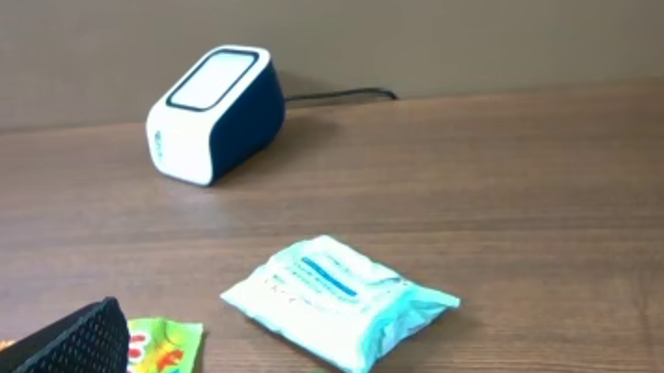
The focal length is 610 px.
Query: From the wrist camera, does the wipes packet seen at <331, 299> show up left or right of the gripper?
Result: Left
Query: Would moving the gripper 8 centimetres in its pointing direction leave it still before the wipes packet seen at <331, 299>?
Result: Yes
